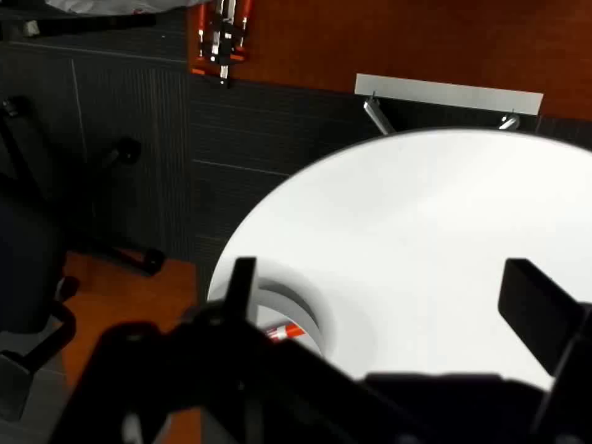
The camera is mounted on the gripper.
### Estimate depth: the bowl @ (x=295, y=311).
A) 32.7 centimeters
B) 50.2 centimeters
B) 50.2 centimeters

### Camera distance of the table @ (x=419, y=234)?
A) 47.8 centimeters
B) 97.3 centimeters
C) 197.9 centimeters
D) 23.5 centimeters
A) 47.8 centimeters

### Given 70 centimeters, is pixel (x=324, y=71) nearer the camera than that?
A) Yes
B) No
B) No

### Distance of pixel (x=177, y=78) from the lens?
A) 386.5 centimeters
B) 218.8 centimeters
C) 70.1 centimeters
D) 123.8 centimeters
D) 123.8 centimeters

